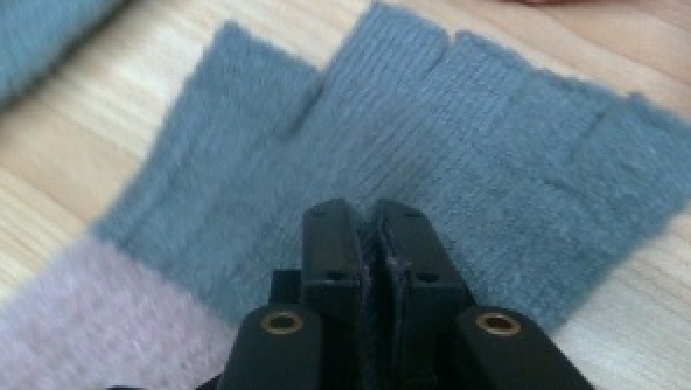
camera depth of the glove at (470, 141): 0.11 m
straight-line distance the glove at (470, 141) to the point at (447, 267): 0.04 m
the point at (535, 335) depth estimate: 0.07 m
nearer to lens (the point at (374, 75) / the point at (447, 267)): the point at (447, 267)
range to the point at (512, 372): 0.06 m
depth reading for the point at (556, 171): 0.11 m
